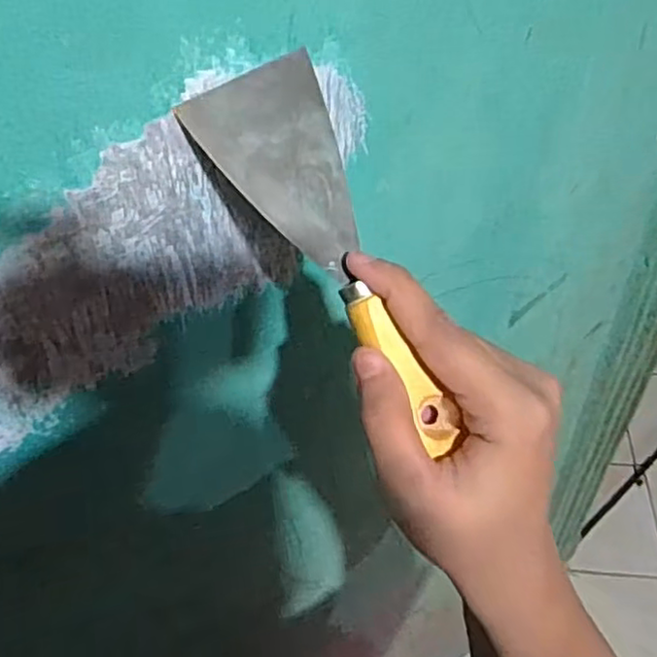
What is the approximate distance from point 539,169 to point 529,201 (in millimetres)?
27

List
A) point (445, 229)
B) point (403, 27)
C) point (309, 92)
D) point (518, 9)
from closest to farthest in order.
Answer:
point (309, 92)
point (403, 27)
point (518, 9)
point (445, 229)

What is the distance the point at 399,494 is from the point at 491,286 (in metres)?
0.294

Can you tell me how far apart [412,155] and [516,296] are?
0.235 metres

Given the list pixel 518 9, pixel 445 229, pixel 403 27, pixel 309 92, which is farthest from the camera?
pixel 445 229

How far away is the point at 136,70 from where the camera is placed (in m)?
0.215

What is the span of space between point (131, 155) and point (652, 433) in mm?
1769

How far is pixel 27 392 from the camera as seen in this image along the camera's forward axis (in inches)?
10.63

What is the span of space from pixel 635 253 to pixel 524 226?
23.2 cm

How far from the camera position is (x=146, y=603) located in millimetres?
612

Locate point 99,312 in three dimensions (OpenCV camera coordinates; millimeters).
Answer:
(-91, -9, 269)

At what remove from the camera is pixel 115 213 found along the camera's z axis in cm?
24.4

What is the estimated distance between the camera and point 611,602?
1.461m

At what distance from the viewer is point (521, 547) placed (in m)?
0.265

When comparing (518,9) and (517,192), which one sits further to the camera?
(517,192)

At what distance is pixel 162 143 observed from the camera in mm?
239

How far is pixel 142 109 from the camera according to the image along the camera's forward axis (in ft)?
0.738

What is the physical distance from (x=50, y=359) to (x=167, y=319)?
52mm

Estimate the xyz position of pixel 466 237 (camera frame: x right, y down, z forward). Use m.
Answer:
(0.091, -0.063, 0.437)

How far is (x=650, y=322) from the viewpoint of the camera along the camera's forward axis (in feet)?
2.599

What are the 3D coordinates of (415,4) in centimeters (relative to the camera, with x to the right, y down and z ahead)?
(3.8, -14.3, 27.6)
